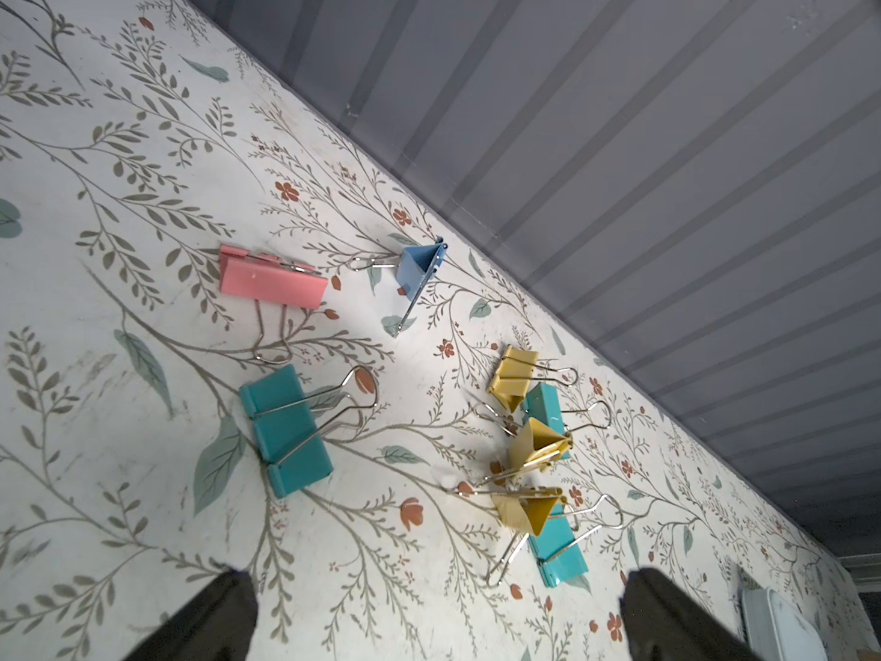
Suppose the yellow binder clip at column 512, row 377 stays put and the pink binder clip at column 260, row 276 is blown toward it. Would the pink binder clip at column 260, row 276 drift to the right in the photo? Yes
Which side edge of the image, right or left, would the pink binder clip at column 260, row 276 reach first if pushed sideways along the shortest route out? Left
After flipping this image so left swaps with right, is the blue binder clip at column 287, row 434 on the left or right? Right
Is the right half of the image free of the blue binder clip at column 287, row 434? Yes
